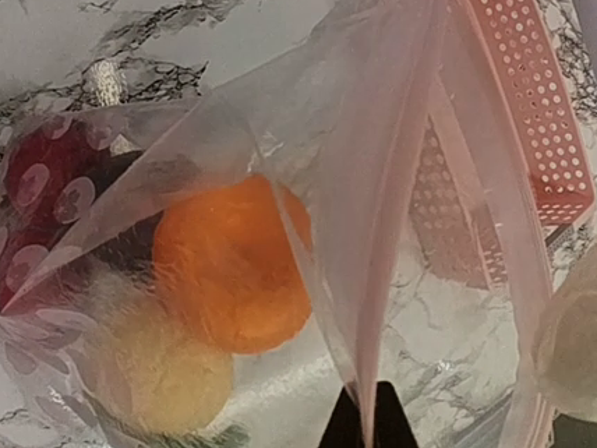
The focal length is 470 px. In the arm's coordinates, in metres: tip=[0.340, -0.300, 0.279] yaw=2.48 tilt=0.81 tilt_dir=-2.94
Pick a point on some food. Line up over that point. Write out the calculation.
Food: at (226, 275)
Where the gripper would land: (220, 316)
Gap right in the image ~ 0.004 m
Gap up in the image ~ 0.018 m
Image right, in the arm's axes = (cos(yaw), sin(yaw)) = (cos(2.48), sin(2.48)) = (-0.789, 0.614)
Image up, in the arm's axes = (-sin(yaw), cos(yaw)) = (-0.614, -0.789)
Move = gap right * image right + gap up * image up = 0.004 * (-0.789, 0.614) + 0.018 * (-0.614, -0.789) = (-0.014, -0.012) m
Target = tip + move = (0.340, -0.300) + (-0.014, -0.012) = (0.326, -0.312) m
Length of the move = sqrt((-0.014)**2 + (-0.012)**2) = 0.018 m
Already lined up (within 0.02 m)? 0.018 < 0.02, so yes
